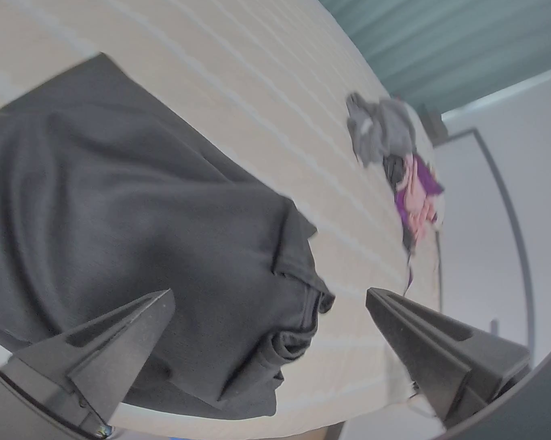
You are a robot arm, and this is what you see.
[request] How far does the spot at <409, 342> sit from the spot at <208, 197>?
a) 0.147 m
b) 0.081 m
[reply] a)
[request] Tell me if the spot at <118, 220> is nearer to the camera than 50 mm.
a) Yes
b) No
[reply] b)
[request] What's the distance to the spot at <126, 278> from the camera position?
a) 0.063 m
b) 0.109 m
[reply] b)
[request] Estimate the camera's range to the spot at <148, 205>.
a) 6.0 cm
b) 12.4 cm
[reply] b)
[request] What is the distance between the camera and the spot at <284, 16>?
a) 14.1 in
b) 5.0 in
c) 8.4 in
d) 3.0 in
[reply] a)
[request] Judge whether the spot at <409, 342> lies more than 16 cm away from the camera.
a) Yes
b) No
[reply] b)
